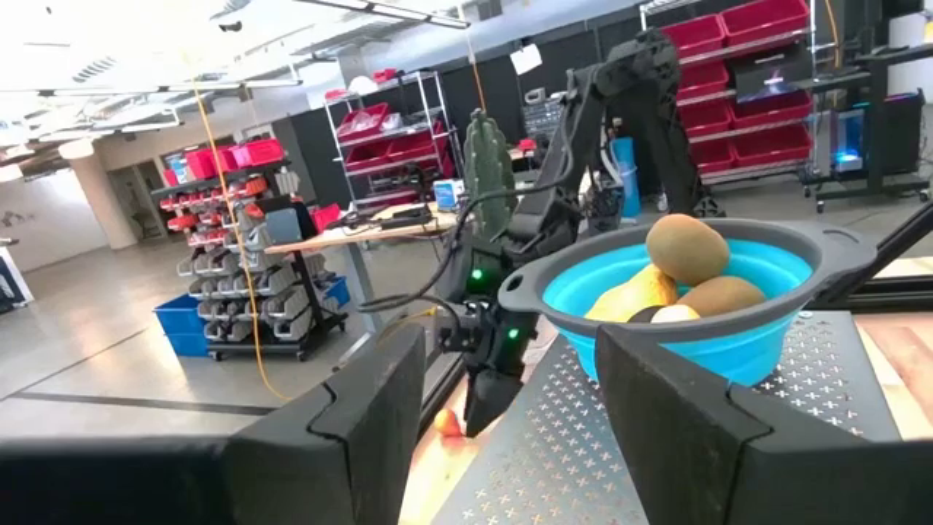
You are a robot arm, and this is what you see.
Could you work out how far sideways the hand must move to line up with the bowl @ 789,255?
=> Maybe 21.6 cm to the right.
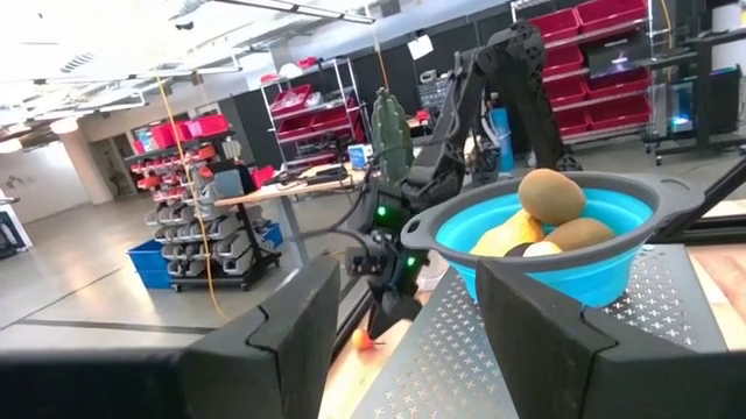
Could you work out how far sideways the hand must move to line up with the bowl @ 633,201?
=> Maybe 21.7 cm to the right.
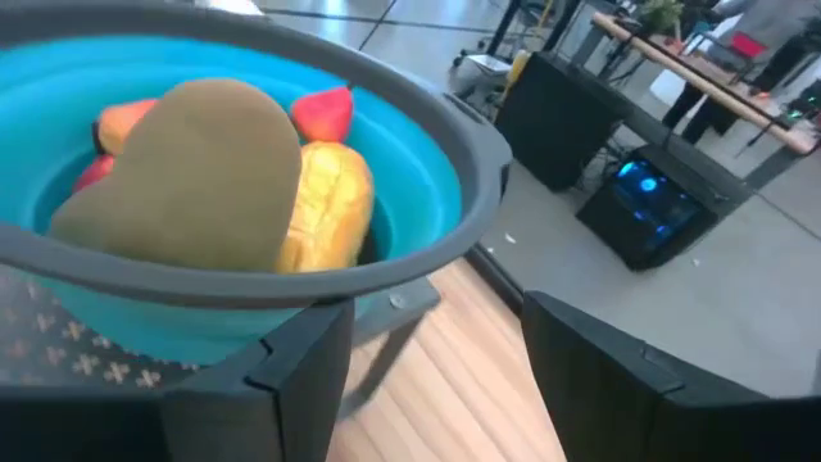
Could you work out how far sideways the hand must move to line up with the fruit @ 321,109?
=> Maybe 5.4 cm to the left.
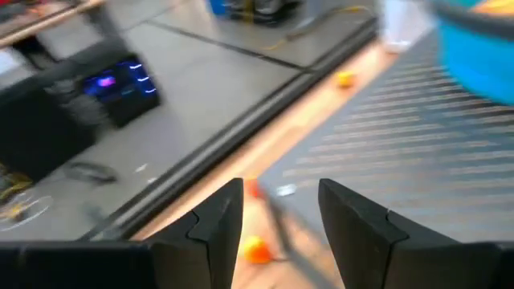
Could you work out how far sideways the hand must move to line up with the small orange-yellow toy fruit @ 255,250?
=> Maybe 1.5 cm to the left.
